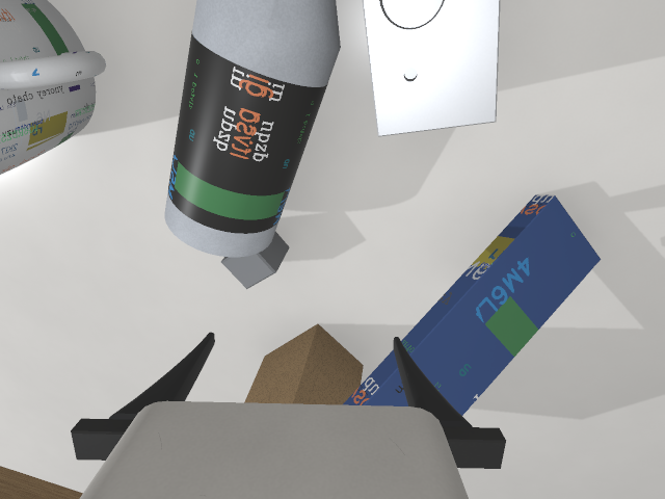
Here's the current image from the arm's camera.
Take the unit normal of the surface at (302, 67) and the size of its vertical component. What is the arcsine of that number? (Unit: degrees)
44°

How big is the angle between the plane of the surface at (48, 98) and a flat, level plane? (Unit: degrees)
86°

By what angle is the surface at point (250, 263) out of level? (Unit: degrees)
0°

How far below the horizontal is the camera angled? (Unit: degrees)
57°

